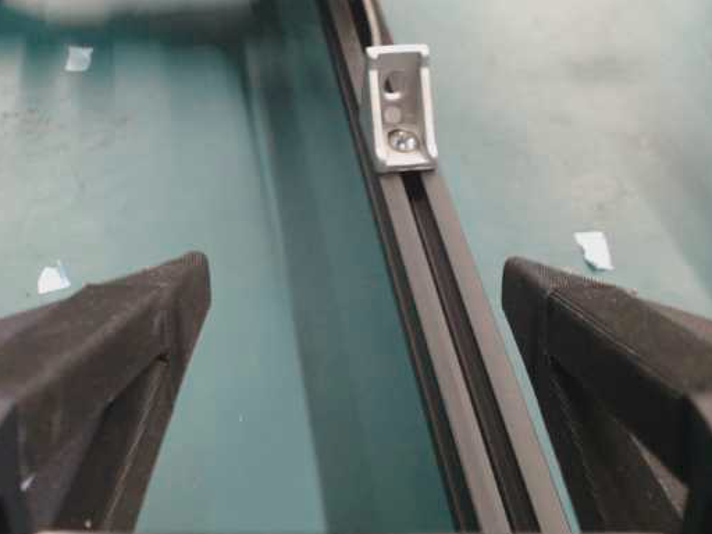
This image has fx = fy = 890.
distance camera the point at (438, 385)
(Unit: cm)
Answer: It's about 20.1 cm away.
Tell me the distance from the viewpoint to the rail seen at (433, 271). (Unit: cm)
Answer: That's 23.0 cm.
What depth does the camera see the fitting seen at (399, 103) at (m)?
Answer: The depth is 0.259 m.
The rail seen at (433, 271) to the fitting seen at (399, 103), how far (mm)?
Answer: Straight line: 58 mm.
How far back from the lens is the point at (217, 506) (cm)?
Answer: Estimated at 21.7 cm.
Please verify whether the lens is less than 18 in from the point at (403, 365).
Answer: Yes
